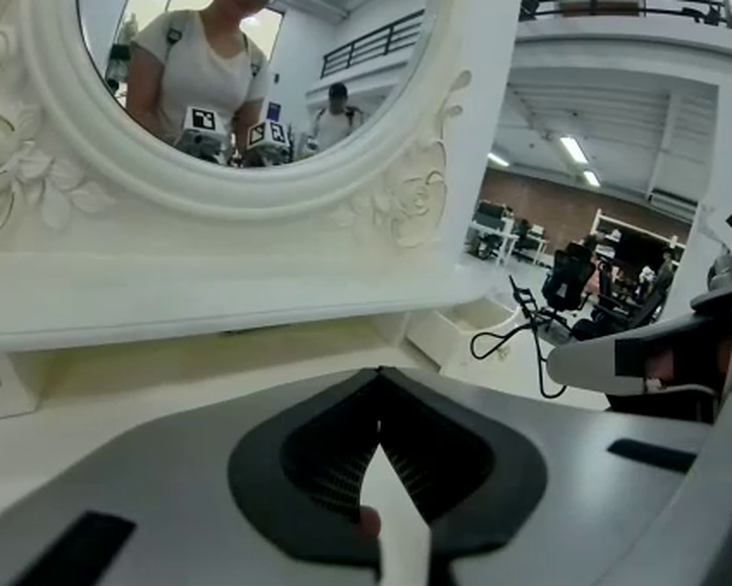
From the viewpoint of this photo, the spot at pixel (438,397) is 9 cm away.
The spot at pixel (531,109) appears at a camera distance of 267 cm.
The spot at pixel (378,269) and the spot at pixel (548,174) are 578 cm apart.
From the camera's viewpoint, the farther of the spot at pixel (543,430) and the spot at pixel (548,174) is the spot at pixel (548,174).
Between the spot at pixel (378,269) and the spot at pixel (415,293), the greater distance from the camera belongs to the spot at pixel (378,269).
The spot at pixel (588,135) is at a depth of 263 cm.
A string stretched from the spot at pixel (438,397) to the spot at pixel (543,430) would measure 3 cm.
